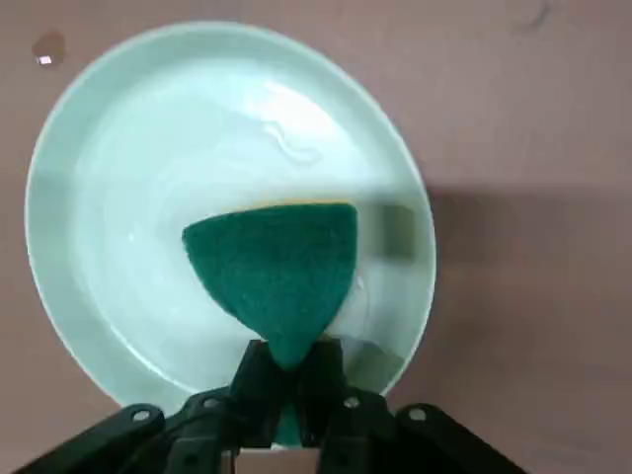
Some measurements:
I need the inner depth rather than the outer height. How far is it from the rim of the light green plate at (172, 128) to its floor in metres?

Roughly 0.016 m

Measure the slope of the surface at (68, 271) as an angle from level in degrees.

Roughly 26°

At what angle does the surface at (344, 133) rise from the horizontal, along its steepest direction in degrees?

Roughly 23°

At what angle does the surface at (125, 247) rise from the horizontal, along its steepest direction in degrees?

Roughly 4°

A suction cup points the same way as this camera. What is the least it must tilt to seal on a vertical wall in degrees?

Roughly 74°

